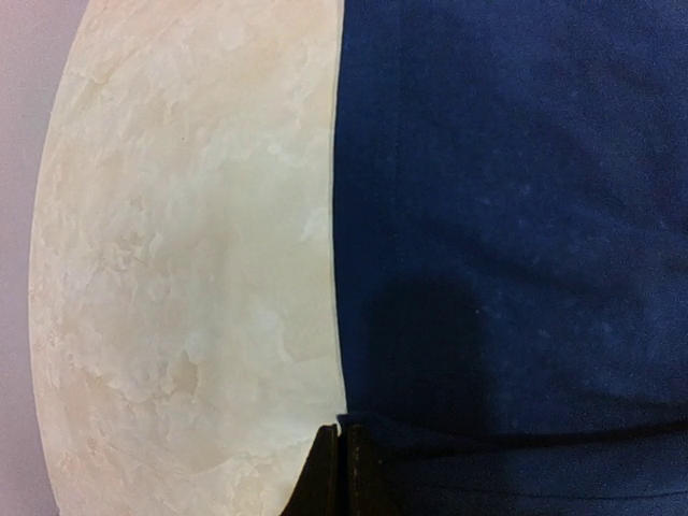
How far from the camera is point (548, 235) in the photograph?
10.6 cm

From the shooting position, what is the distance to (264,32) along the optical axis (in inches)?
6.01

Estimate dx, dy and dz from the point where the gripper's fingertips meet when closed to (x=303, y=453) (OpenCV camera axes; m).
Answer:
(-0.015, 0.028, 0.039)

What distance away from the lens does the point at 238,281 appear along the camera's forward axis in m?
0.15

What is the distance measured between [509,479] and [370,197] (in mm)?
115

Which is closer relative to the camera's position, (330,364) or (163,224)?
(330,364)

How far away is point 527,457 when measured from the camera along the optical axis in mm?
103

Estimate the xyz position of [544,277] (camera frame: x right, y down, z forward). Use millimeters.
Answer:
(66, 8, 107)

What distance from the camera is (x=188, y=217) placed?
157 mm

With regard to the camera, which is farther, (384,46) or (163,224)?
(163,224)

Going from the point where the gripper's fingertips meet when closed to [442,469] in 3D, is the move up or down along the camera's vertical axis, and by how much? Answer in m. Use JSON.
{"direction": "down", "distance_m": 0.026}

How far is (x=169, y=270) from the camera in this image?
158 millimetres

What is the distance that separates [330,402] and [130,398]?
11.6 centimetres

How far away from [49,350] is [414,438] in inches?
9.49

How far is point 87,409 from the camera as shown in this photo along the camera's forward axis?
6.94 inches

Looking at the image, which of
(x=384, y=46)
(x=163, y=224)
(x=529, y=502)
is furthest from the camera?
(x=163, y=224)

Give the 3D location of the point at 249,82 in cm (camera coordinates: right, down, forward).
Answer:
(-4.2, -7.8, 15.2)

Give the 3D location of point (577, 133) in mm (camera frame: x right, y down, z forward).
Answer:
(83, -42, 106)

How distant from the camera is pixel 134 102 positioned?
0.584 feet

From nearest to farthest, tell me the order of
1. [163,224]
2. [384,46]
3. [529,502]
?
[529,502]
[384,46]
[163,224]

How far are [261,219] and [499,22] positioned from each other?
0.13 m

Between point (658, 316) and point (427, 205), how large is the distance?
0.303ft

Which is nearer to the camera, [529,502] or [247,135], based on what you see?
[529,502]

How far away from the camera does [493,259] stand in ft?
0.37

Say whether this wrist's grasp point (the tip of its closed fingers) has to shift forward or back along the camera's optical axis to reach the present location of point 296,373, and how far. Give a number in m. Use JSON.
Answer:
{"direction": "forward", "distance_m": 0.042}

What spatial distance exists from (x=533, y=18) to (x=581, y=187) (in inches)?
2.83

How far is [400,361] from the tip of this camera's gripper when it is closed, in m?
0.04
